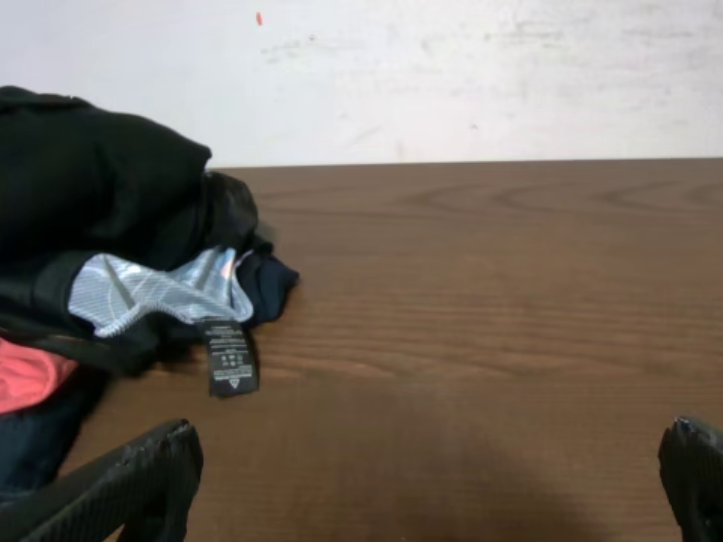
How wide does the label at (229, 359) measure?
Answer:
2.8 cm
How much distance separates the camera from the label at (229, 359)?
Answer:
30.2 cm
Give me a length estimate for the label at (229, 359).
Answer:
4.9 cm
